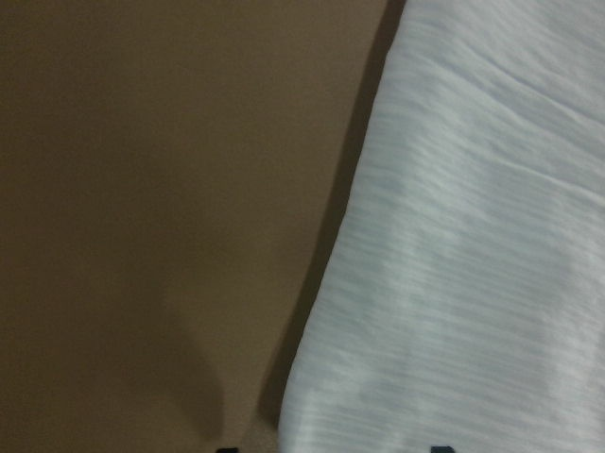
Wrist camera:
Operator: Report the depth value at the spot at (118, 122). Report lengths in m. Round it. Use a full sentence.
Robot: The spot at (118, 122) lies at roughly 0.14 m from the camera.
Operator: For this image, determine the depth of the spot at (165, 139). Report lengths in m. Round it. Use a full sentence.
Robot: The spot at (165, 139) appears at a camera distance of 0.15 m.
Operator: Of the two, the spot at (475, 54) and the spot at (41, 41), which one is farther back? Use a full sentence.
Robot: Measured from the camera, the farther of the spot at (475, 54) and the spot at (41, 41) is the spot at (475, 54).
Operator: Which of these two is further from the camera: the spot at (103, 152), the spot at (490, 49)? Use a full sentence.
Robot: Between the spot at (490, 49) and the spot at (103, 152), the one that lies farther from the camera is the spot at (490, 49).
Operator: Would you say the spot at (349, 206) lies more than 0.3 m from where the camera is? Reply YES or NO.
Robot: NO
